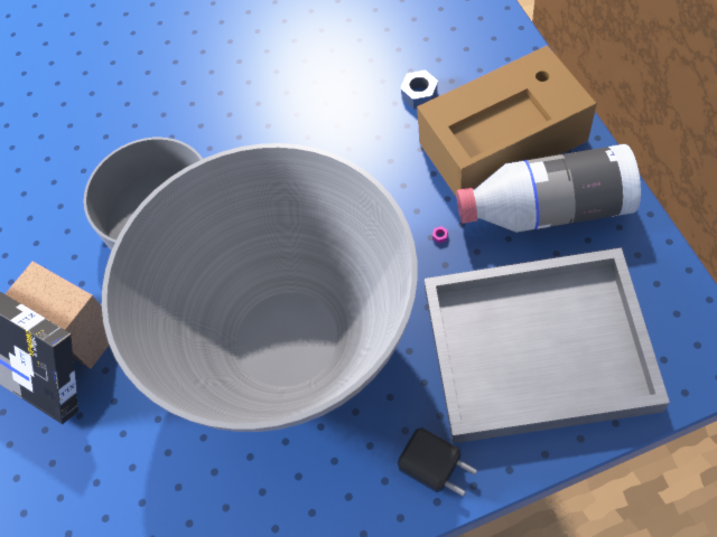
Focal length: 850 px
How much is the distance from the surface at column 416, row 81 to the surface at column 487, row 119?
roughly 11.1cm

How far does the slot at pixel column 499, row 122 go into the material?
roughly 0.7cm

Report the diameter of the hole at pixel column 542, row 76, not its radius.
roughly 1.3cm

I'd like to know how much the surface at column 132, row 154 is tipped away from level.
roughly 89°

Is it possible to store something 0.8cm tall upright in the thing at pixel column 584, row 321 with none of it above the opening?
yep

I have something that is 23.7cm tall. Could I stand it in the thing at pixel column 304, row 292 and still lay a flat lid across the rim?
nope

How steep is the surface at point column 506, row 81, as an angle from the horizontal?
roughly 0°

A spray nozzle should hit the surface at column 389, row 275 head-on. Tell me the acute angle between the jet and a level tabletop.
roughly 28°

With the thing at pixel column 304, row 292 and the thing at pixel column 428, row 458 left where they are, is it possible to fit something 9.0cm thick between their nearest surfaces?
nope

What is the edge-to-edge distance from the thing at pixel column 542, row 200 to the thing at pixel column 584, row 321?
roughly 3.2cm

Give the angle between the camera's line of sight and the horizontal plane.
roughly 62°

